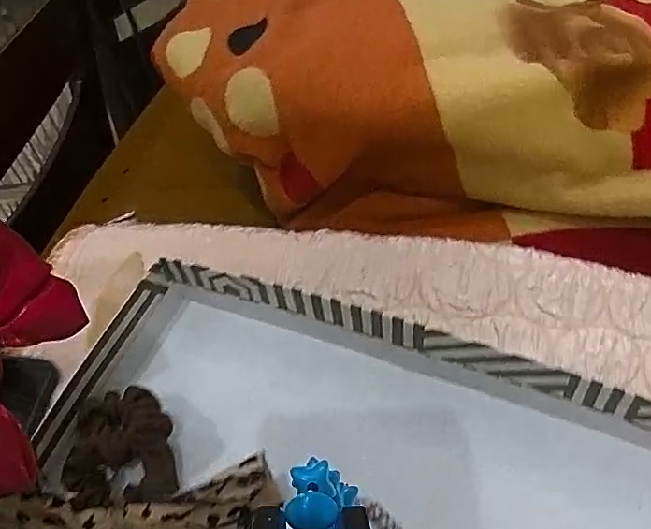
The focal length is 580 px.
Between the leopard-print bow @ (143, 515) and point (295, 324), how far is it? about 119 mm
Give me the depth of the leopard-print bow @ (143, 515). about 218 mm
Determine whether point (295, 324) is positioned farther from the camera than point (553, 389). yep
